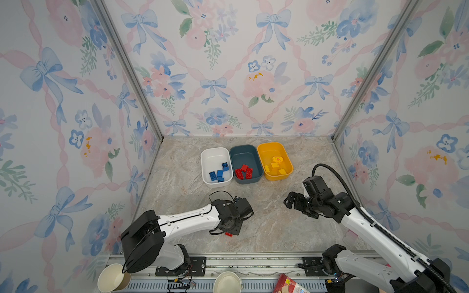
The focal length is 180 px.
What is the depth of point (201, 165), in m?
1.004
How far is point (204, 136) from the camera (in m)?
1.239
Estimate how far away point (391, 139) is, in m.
0.819
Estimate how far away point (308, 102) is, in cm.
106.3
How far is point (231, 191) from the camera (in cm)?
98.0
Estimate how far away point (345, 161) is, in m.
1.163
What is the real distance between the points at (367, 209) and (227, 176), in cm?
76.5
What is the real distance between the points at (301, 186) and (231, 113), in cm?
59.2
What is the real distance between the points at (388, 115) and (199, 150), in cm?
99.9
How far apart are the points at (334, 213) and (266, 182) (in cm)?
49.6
